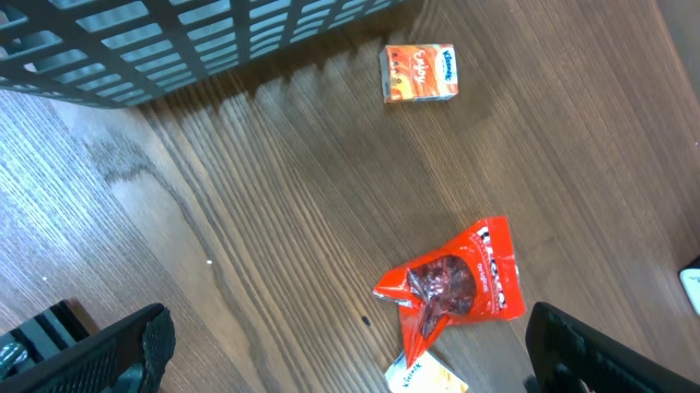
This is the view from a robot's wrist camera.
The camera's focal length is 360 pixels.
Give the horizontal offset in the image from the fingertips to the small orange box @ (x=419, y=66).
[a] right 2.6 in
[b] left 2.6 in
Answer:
[a]
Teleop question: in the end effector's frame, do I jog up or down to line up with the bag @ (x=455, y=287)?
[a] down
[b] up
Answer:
[a]
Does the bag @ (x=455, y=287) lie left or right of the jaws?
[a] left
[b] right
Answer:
[b]
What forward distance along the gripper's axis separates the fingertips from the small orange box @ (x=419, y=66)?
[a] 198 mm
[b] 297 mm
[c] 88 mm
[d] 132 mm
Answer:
[b]
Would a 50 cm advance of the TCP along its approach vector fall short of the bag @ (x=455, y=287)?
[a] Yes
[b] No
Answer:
[b]
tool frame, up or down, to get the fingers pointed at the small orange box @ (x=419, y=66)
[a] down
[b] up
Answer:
[b]
